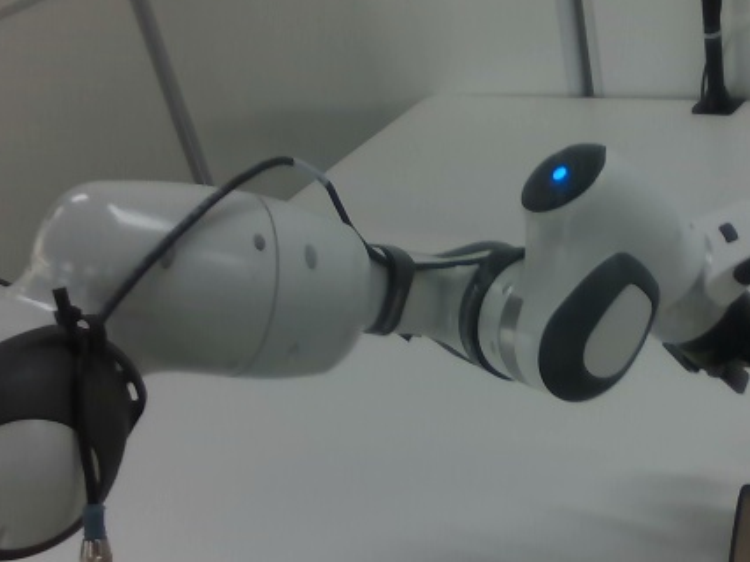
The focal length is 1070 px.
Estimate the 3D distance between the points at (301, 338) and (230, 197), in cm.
8.9
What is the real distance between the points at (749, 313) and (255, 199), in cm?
42.6
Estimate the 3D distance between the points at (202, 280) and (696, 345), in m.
0.430
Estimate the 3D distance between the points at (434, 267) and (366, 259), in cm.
16.7
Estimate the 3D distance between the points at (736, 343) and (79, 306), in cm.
51.5
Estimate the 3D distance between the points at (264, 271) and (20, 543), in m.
0.185
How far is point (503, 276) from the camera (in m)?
0.791
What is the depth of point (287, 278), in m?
0.589
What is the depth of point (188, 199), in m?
0.584
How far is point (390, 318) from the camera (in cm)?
78.1
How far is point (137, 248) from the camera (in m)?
0.553
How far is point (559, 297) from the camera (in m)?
0.741
